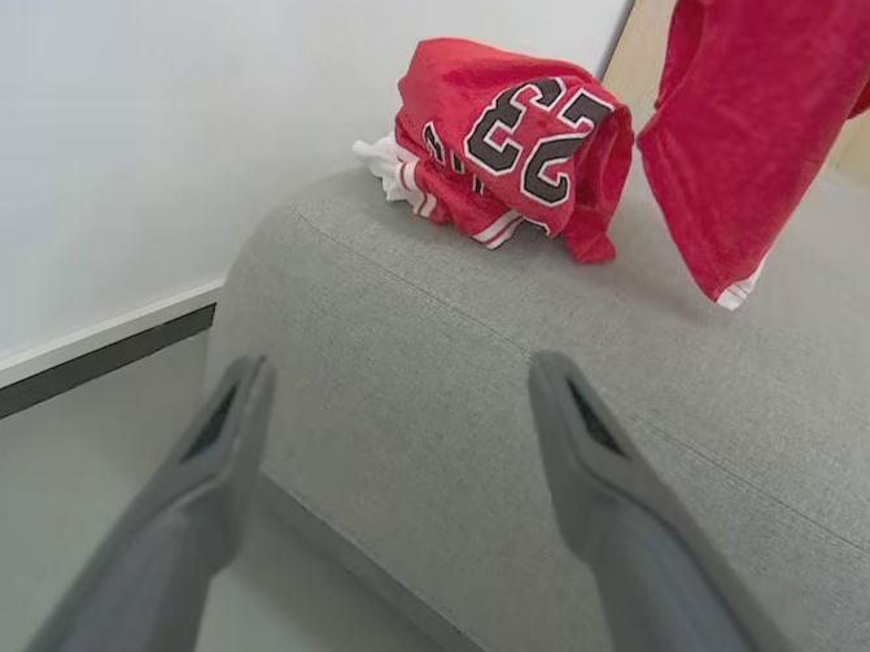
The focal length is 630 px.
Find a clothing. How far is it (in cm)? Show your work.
Pixel: (503, 154)
Edge pixels: (396, 125), (625, 176)
Apparent span = sqrt((625 - 396)^2 + (176 - 125)^2) = 235 px
True span: about 16.8 cm
Depth = focal length * true span / apparent span = 630 * 16.8 / 235 = 45.0 cm
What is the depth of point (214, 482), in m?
0.080
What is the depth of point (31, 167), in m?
0.536
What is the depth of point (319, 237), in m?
0.465
